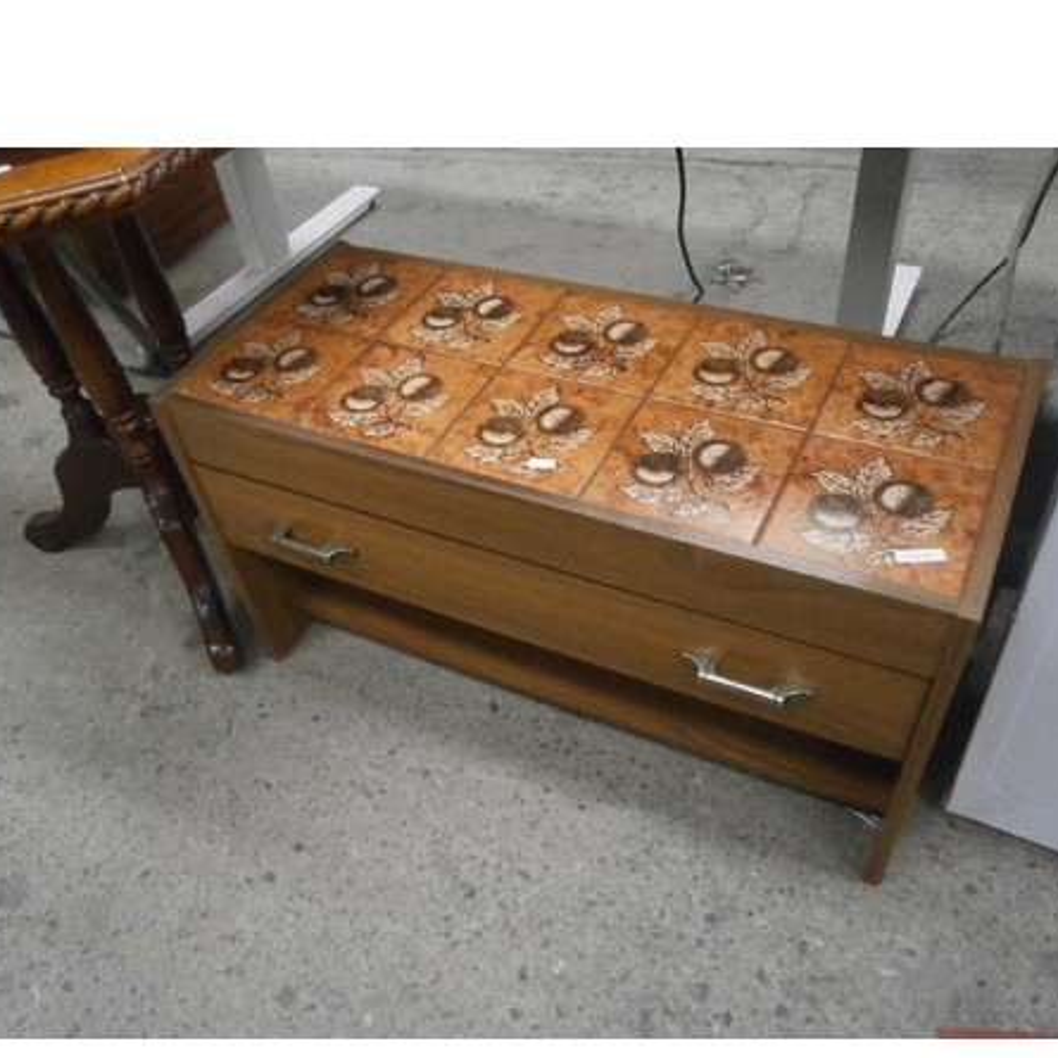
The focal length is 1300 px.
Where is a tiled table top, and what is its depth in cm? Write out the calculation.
Location: (638, 410)
Opposite edges: (231, 338), (987, 474)
Apparent size = √((987 − 231)² + (474 − 338)²) = 768 px
True size ≈ 76.0 cm
Depth = focal length × true size / apparent size = 1300 × 76.0 / 768 = 128.6 cm
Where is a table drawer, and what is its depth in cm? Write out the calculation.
Location: (576, 619)
Opposite edges: (205, 498), (911, 719)
Apparent size = √((911 − 205)² + (719 − 498)²) = 740 px
True size ≈ 73.7 cm
Depth = focal length × true size / apparent size = 1300 × 73.7 / 740 = 129.5 cm
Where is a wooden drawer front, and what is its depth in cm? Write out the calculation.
Location: (574, 543)
Opposite edges: (167, 422), (945, 650)
Apparent size = √((945 − 167)² + (650 − 422)²) = 811 px
True size ≈ 75.2 cm
Depth = focal length × true size / apparent size = 1300 × 75.2 / 811 = 120.5 cm
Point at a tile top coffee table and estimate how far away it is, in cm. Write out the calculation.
Location: (619, 502)
Opposite edges: (162, 395), (983, 595)
Apparent size = √((983 − 162)² + (595 − 395)²) = 845 px
True size ≈ 83.2 cm
Depth = focal length × true size / apparent size = 1300 × 83.2 / 845 = 128.0 cm
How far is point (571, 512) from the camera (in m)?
1.19
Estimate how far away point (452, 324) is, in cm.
142.0
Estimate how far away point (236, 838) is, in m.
1.48
